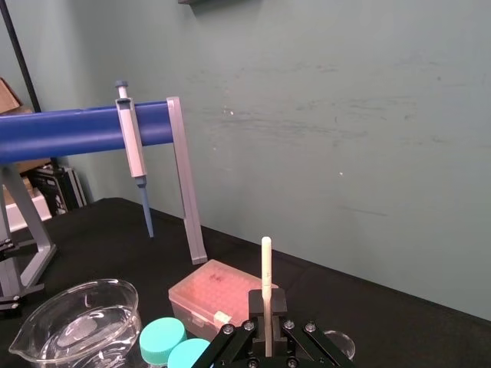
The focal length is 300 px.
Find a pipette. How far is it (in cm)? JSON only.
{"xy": [125, 105], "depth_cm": 44.8}
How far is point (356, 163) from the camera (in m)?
0.69
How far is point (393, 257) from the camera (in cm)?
71.0
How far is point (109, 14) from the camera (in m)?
1.03
